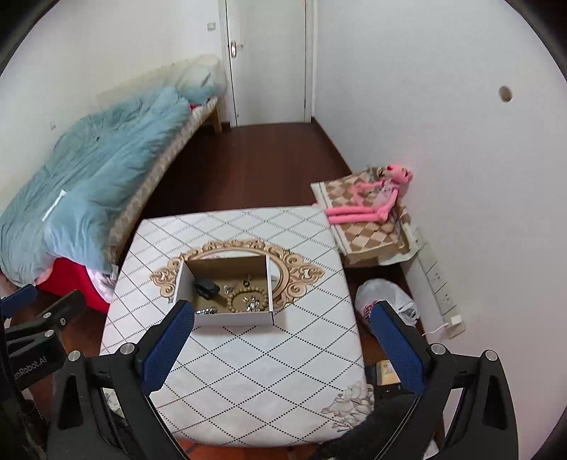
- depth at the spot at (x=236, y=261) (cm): 42.6
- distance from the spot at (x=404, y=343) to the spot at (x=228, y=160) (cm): 183.9
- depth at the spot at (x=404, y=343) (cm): 7.4
